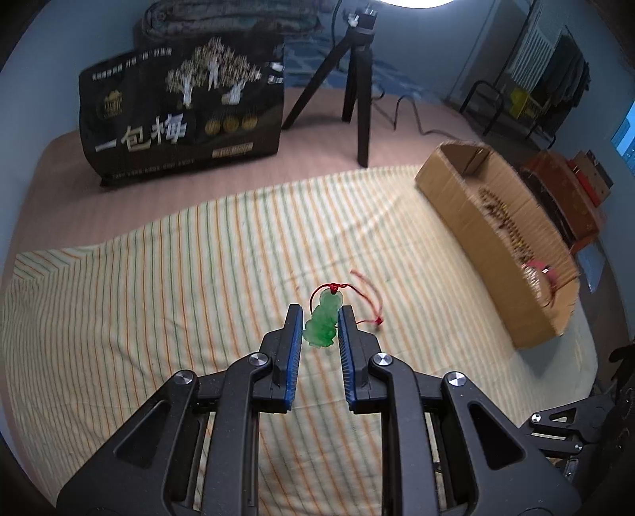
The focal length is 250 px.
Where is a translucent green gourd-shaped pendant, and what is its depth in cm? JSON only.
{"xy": [320, 330], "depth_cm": 11.4}
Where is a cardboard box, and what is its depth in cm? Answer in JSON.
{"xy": [451, 178], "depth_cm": 22.8}
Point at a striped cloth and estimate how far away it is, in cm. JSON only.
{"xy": [195, 293], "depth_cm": 17.7}
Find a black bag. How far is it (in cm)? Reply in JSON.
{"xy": [203, 103], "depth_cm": 19.7}
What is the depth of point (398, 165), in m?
0.319
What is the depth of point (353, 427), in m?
0.146
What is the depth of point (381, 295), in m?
0.206
